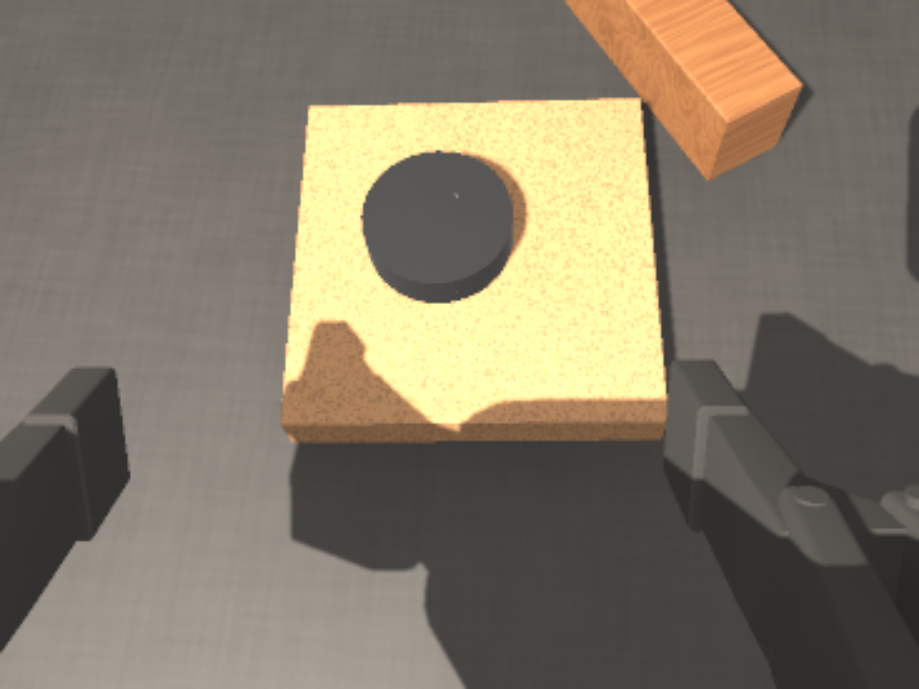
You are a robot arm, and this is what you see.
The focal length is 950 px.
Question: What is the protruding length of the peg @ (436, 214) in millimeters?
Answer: 14 millimeters

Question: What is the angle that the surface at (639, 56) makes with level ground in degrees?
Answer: 90°

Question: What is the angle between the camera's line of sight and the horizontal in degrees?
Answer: 67°

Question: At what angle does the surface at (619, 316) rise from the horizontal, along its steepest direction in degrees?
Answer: 0°

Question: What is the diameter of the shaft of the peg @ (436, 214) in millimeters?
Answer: 46 millimeters

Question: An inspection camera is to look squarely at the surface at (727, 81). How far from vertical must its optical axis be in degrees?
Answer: 0°

